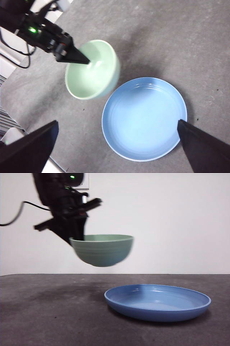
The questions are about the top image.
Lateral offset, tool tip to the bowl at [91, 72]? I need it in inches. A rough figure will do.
That's 3 in to the left.
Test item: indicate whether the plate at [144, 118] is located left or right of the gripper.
Going by the photo, right.
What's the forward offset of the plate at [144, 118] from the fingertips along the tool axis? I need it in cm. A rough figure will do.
It's 23 cm.
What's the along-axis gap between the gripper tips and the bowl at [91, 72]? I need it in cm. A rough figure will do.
Close to 31 cm.
